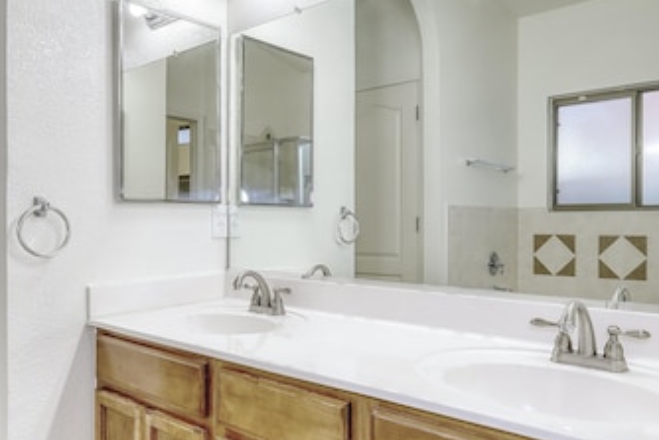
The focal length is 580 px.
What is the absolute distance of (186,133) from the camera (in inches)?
83.7

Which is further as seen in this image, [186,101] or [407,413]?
[186,101]

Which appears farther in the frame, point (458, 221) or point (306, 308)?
point (306, 308)

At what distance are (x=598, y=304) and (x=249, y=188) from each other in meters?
1.31

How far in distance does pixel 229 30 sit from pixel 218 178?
23.3 inches

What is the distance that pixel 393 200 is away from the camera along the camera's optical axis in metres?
1.85

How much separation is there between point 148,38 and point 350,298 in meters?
1.12

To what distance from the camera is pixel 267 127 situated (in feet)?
7.25

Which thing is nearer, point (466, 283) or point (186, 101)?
point (466, 283)

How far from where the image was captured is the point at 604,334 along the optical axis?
1.34 metres

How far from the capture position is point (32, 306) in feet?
5.44

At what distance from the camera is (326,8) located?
6.60 ft

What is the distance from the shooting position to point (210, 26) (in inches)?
86.9

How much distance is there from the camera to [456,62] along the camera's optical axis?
5.55 ft

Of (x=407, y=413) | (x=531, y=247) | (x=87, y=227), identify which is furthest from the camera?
(x=87, y=227)

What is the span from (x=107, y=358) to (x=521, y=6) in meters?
1.56

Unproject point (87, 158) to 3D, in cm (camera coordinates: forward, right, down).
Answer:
(181, -77, -19)

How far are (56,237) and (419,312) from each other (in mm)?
1107

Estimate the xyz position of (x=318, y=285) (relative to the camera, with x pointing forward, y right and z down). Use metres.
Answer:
(1.95, -0.04, 0.22)

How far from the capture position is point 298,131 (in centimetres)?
215

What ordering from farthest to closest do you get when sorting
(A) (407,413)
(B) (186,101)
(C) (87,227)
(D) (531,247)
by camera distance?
1. (B) (186,101)
2. (C) (87,227)
3. (D) (531,247)
4. (A) (407,413)

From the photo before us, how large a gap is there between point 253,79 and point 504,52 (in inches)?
39.8

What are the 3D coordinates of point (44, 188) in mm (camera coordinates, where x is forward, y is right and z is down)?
(1692, -846, -93)
